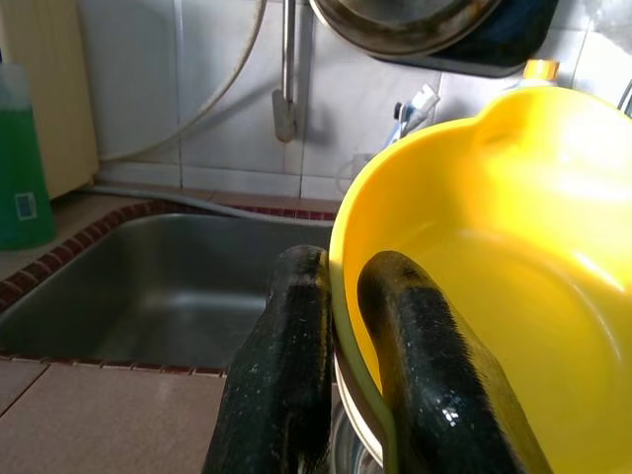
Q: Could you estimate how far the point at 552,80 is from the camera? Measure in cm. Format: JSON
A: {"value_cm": 50.0}
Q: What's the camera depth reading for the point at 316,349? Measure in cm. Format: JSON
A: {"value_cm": 6.3}
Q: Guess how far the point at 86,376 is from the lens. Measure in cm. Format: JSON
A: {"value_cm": 24.8}
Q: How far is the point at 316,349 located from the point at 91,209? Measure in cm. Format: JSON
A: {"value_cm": 53.4}
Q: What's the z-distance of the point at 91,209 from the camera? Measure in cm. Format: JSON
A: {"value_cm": 50.9}
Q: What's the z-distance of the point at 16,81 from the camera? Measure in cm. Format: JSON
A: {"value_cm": 35.9}
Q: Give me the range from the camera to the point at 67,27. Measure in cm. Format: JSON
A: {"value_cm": 48.6}
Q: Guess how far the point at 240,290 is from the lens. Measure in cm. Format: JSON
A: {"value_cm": 59.3}
